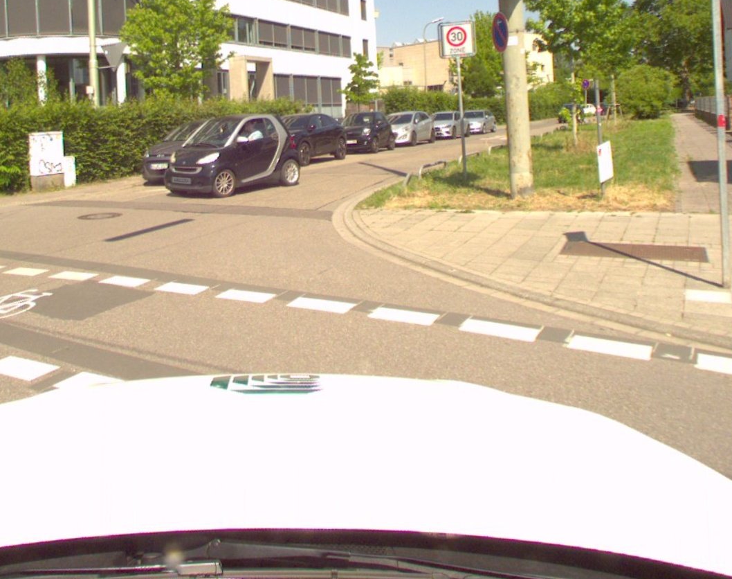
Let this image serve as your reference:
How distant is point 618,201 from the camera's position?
9.14 m

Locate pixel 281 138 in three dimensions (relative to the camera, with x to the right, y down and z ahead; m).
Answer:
(-1.77, -3.02, 13.57)

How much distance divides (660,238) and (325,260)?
10.9 feet

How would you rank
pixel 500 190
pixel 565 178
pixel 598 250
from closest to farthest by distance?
pixel 598 250 → pixel 500 190 → pixel 565 178

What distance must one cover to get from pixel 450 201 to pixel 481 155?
6.96 m

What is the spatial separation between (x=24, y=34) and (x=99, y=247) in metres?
17.4

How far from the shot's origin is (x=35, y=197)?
12.4 meters

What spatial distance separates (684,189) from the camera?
33.0 ft

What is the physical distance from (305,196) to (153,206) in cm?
252

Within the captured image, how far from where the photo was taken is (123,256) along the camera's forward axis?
696 centimetres

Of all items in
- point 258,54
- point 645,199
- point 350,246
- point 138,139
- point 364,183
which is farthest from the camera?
point 258,54

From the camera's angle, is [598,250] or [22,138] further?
[22,138]

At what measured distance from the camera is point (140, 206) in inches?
415

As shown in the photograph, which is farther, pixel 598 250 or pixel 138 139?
pixel 138 139

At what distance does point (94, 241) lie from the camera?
305 inches

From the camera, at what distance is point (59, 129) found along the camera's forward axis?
1471cm

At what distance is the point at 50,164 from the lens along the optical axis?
14733 millimetres

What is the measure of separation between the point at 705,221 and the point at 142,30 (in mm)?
18142

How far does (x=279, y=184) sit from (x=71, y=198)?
3.97 meters

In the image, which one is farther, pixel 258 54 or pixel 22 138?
pixel 258 54

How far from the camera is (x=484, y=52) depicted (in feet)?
238

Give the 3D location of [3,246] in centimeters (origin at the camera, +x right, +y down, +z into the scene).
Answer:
(-436, -43, 761)

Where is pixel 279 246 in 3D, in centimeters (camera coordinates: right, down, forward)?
(-96, -44, 730)
